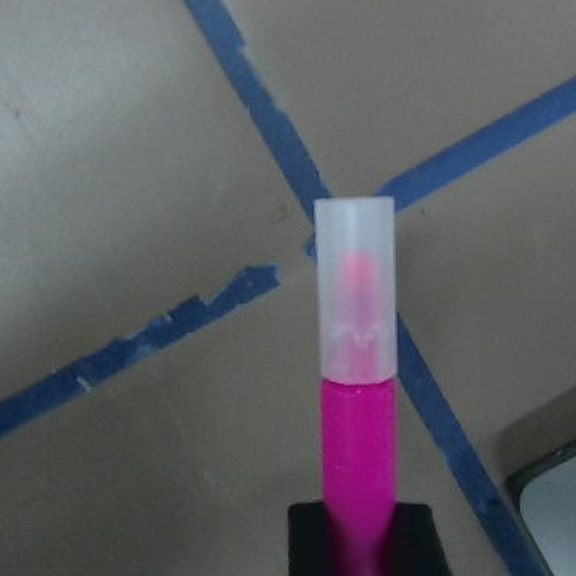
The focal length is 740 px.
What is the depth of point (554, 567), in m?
0.235
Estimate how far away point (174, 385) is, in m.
0.226
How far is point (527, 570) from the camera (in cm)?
24.0
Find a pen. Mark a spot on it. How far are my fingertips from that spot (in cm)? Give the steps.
Where the fingertips would meet: at (358, 548), depth ≈ 16.0 cm
Pen: at (352, 226), depth ≈ 14.7 cm
Forward = object depth − fingertip depth = 14.7 − 16.0 = -1.3 cm
Right of the fingertips ≈ -0.2 cm
Down from the fingertips ≈ -6.9 cm
Distance = √(forward² + right² + down²) = √((-1.3)² + (-0.2)² + (-6.9)²) = 7.0 cm
